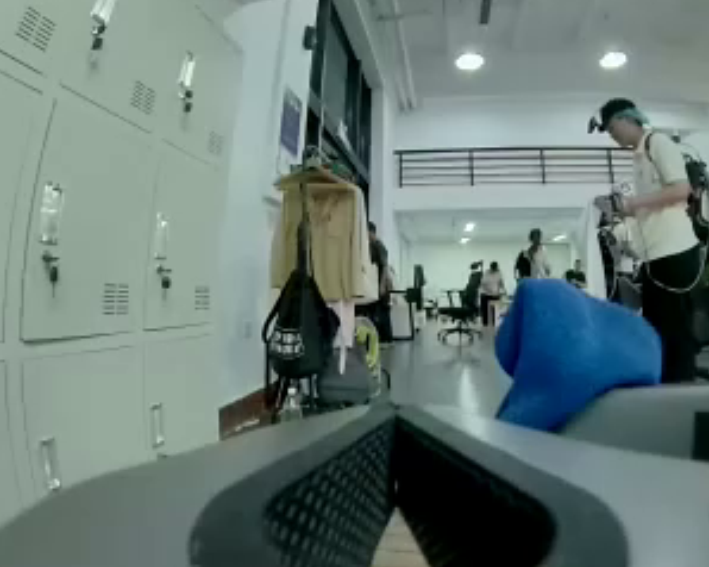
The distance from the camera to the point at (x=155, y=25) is 689mm.
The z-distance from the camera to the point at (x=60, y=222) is 563mm.
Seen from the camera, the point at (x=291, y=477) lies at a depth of 73mm.
